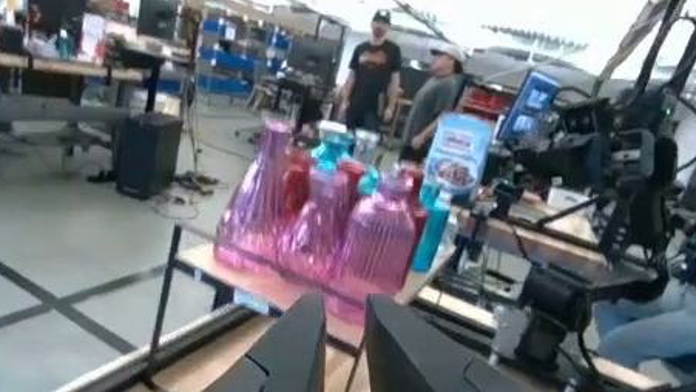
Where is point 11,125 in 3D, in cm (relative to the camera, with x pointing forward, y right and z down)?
(342.8, -242.9, -51.1)

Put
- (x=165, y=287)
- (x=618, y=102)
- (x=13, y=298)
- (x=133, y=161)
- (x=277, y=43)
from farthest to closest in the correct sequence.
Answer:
1. (x=277, y=43)
2. (x=133, y=161)
3. (x=13, y=298)
4. (x=618, y=102)
5. (x=165, y=287)

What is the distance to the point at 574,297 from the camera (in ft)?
2.34

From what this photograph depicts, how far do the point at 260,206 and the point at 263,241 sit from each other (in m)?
0.03

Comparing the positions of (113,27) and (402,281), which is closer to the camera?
(402,281)

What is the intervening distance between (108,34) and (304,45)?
189.0 centimetres

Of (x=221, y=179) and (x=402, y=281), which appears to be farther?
(x=221, y=179)

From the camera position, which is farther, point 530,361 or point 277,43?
point 277,43

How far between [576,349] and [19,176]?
371.5 cm

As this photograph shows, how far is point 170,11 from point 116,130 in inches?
59.34

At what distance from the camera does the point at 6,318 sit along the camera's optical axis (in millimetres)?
1834

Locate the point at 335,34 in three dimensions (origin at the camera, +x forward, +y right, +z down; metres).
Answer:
(4.871, -0.133, -1.528)

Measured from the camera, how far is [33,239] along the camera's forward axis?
2.54m

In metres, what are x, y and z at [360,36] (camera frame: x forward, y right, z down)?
(4.857, 0.101, -1.503)

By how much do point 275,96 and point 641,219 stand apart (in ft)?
14.80

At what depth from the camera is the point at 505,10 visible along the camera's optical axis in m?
4.58

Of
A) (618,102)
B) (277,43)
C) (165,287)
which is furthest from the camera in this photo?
(277,43)

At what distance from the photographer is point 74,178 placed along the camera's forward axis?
11.828 feet

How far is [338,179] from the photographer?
46.4 cm

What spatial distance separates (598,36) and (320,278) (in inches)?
184.77

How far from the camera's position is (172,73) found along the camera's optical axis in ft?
15.34

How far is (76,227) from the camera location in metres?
2.82

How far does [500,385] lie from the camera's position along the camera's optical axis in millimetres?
67
